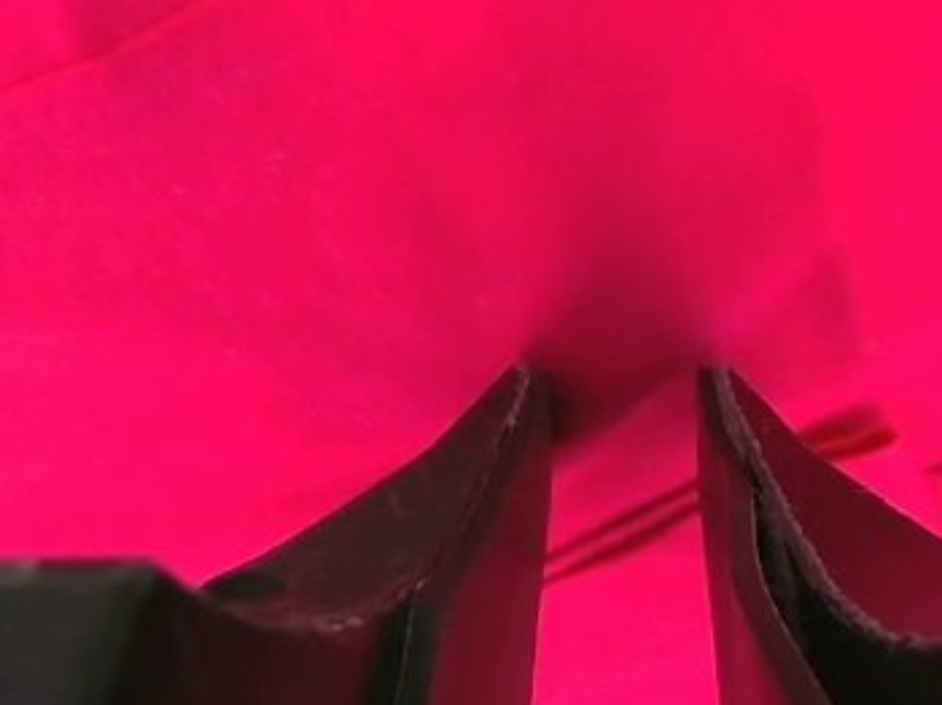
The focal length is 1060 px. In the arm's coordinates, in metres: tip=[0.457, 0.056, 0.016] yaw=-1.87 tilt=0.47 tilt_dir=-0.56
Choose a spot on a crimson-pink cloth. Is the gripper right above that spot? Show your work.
Crimson-pink cloth: at (300, 14)
Spot straight below the gripper: (620, 388)
Offset right in the image ≈ -0.038 m
Offset up in the image ≈ 0.054 m
Image right, in the arm's axes = (cos(yaw), sin(yaw)) = (cos(-1.87), sin(-1.87)) = (-0.295, -0.956)
Image up, in the arm's axes = (-sin(yaw), cos(yaw)) = (0.956, -0.295)
Move = offset right × image right + offset up × image up = -0.038 × (-0.295, -0.956) + 0.054 × (0.956, -0.295) = (0.063, 0.020) m
Goal = tip + move = (0.457, 0.056) + (0.063, 0.020) = (0.520, 0.076) m
Distance to move = √(0.063² + 0.020²) = 0.066 m
Lined up (within 0.02 m)? 0.066 ≥ 0.02, so no
